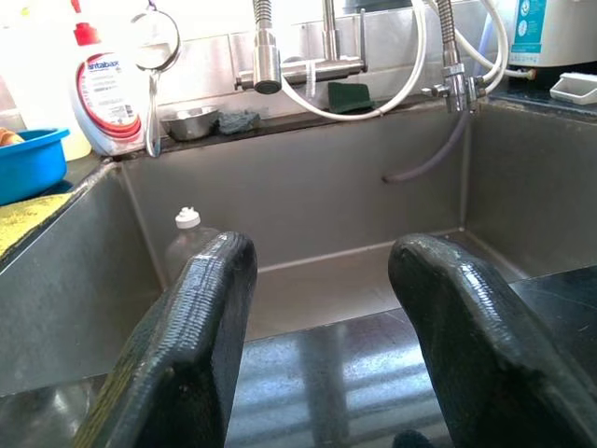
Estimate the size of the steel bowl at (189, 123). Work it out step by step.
Actual size ≈ 7.0 cm
Opposite edges: (164, 127), (216, 120)
Size in pixels = √((216 - 164)² + (127 - 120)²) = 52 px
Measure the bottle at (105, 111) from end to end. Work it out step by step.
Actual size ≈ 14.3 cm
Opposite edges: (99, 37), (110, 155)
Size in pixels = √((110 - 99)² + (155 - 37)²) = 119 px
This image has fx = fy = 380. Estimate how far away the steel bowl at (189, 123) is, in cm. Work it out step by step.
Depth = focal length × actual size / size in pixels = 380 × 7.0 / 52 = 51.2 cm
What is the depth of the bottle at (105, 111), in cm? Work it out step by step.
Depth = focal length × actual size / size in pixels = 380 × 14.3 / 119 = 45.7 cm
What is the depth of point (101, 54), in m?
0.456
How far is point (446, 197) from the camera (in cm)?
60.6
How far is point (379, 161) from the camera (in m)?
0.564
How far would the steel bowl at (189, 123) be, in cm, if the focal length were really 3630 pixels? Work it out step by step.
Depth = focal length × actual size / size in pixels = 3630 × 7.0 / 52 = 488.7 cm
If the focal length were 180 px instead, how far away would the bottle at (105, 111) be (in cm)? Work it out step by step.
Depth = focal length × actual size / size in pixels = 180 × 14.3 / 119 = 21.6 cm
